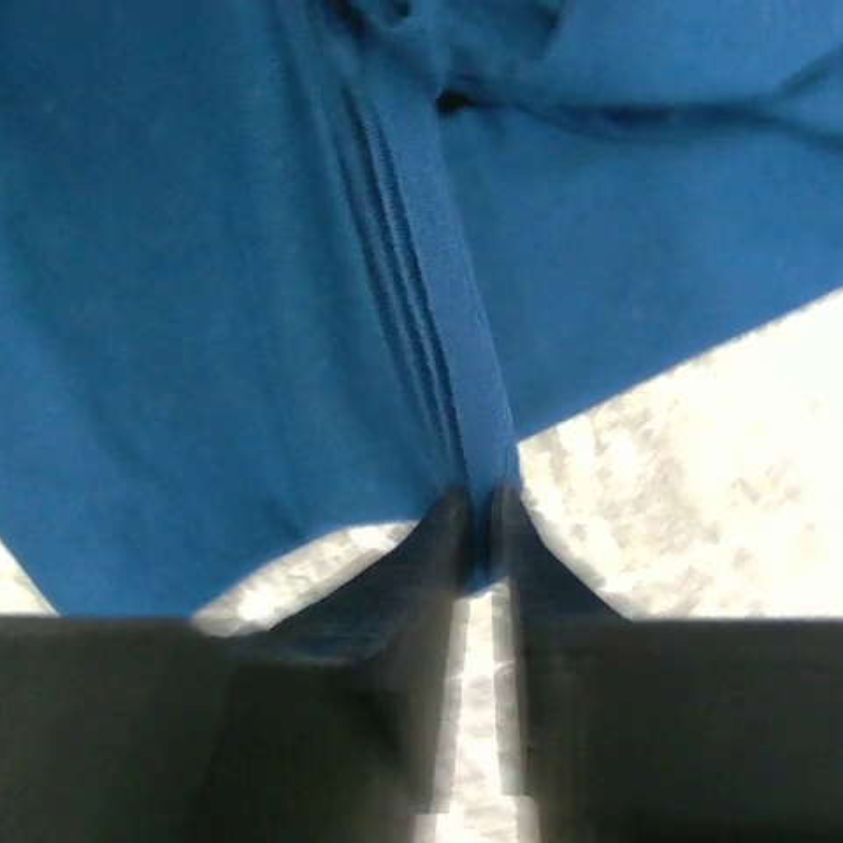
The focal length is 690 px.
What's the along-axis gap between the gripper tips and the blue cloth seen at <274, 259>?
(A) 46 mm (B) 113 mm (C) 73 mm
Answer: (C) 73 mm
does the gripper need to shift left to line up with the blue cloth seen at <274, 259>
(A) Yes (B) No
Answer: (A) Yes
